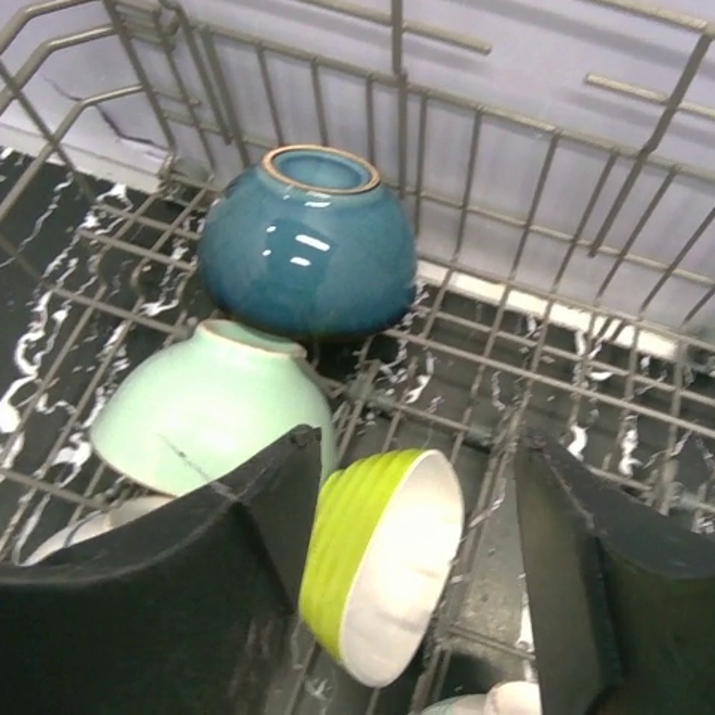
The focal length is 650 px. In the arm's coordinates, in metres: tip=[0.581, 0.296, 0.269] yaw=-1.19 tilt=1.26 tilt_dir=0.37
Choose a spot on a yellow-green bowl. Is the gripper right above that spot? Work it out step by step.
Yellow-green bowl: pixel (383, 495)
Spot straight below the gripper: (410, 536)
Offset right in the image ≈ -0.012 m
Offset up in the image ≈ 0.015 m
Image right, in the arm's axes = (cos(yaw), sin(yaw)) = (cos(-1.19), sin(-1.19)) = (0.372, -0.928)
Image up, in the arm's axes = (-sin(yaw), cos(yaw)) = (0.928, 0.372)
Move = offset right × image right + offset up × image up = -0.012 × (0.372, -0.928) + 0.015 × (0.928, 0.372) = (0.009, 0.017) m
Goal = tip + move = (0.581, 0.296) + (0.009, 0.017) = (0.590, 0.313) m
Distance to move = √(0.009² + 0.017²) = 0.019 m
Lined up (within 0.02 m)? 0.019 < 0.02, so yes
